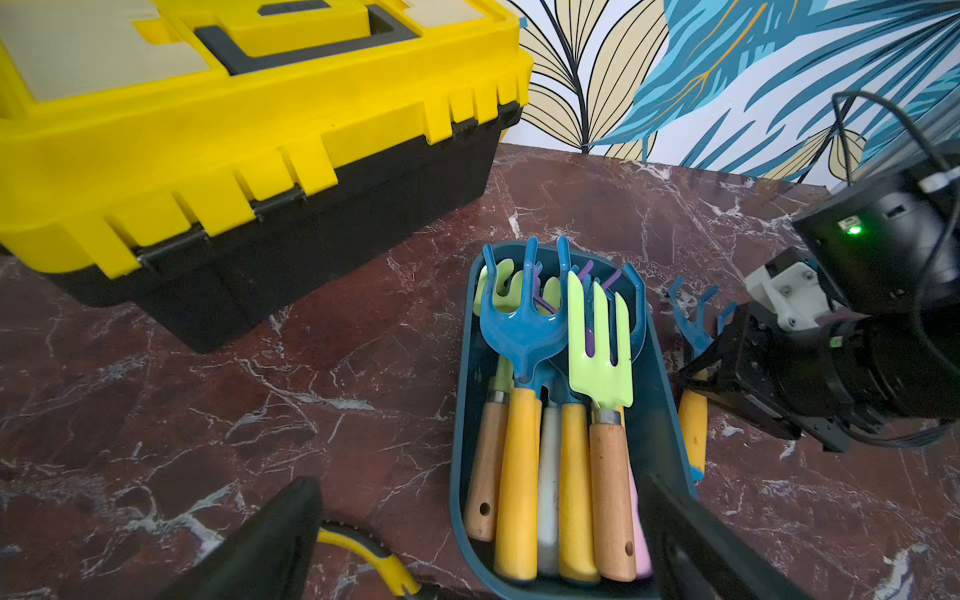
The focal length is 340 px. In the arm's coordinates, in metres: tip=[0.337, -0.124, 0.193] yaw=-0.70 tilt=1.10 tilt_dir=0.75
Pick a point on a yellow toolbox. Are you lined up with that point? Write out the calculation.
Yellow toolbox: at (260, 130)
Spot straight below the gripper: (420, 529)
Offset right in the picture ≈ -0.118 m
Offset up in the picture ≈ 0.162 m
Picture right, in the arm's axes = (cos(yaw), sin(yaw)) = (cos(-0.70), sin(-0.70)) = (0.765, -0.644)
Picture up, in the arm's axes = (-sin(yaw), cos(yaw)) = (0.644, 0.765)
Move = offset right · picture right + offset up · picture up = -0.118 · (0.765, -0.644) + 0.162 · (0.644, 0.765) = (0.014, 0.200) m
Goal = tip + move = (0.337, -0.124) + (0.014, 0.200) = (0.351, 0.076) m
Distance to move = √(0.014² + 0.200²) = 0.200 m
Lined up (within 0.02 m)? 0.200 ≥ 0.02, so no
